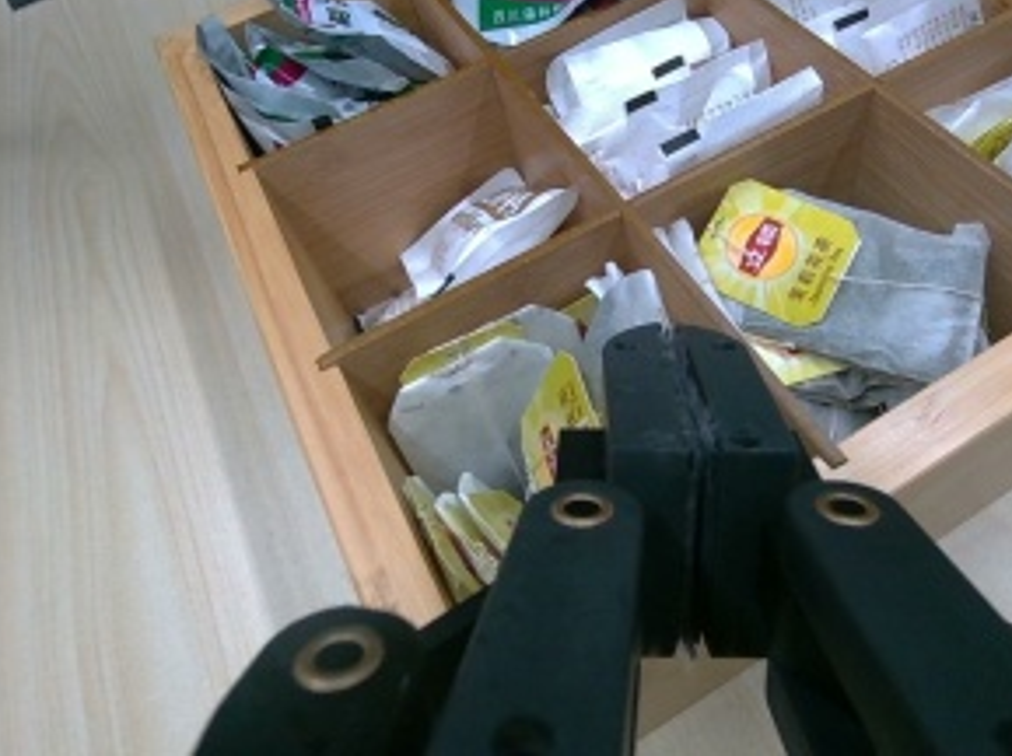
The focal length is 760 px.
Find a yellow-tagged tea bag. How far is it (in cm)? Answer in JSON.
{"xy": [456, 572], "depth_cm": 13.4}
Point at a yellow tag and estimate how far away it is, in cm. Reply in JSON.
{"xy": [779, 246], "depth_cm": 17.1}
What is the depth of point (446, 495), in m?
0.15
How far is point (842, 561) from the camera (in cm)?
6.3
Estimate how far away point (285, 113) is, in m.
0.20
